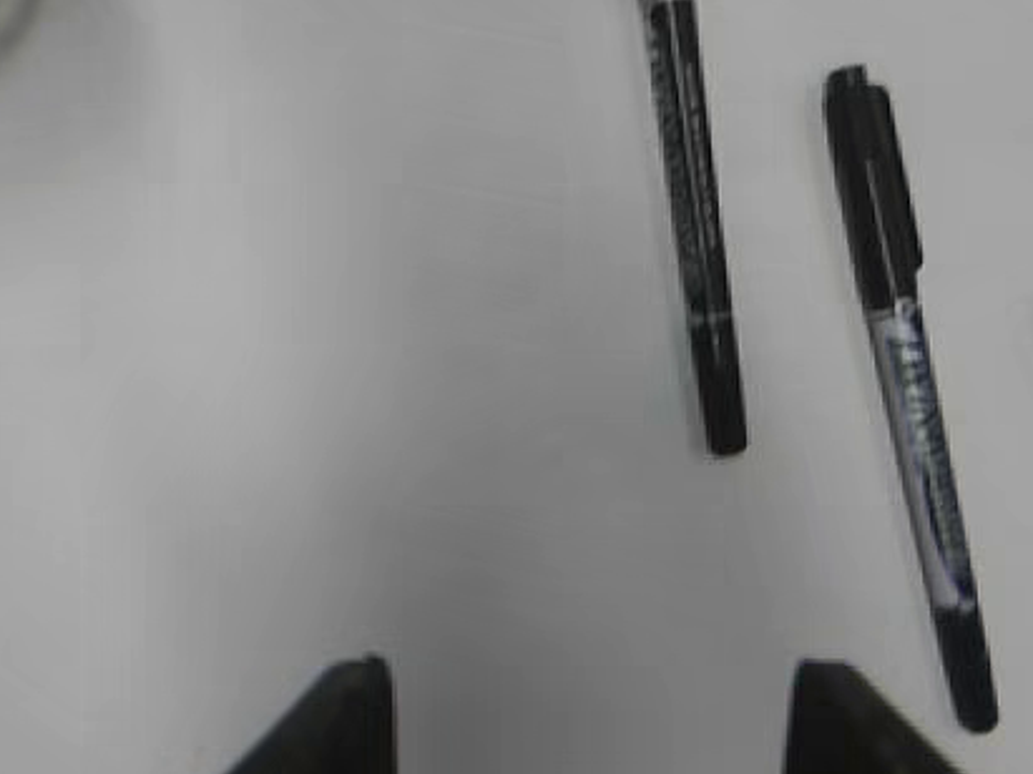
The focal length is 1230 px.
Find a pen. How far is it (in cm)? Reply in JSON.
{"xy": [883, 237], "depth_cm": 25.1}
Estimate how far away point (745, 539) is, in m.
0.257
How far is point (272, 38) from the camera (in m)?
0.236
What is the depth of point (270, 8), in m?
0.236
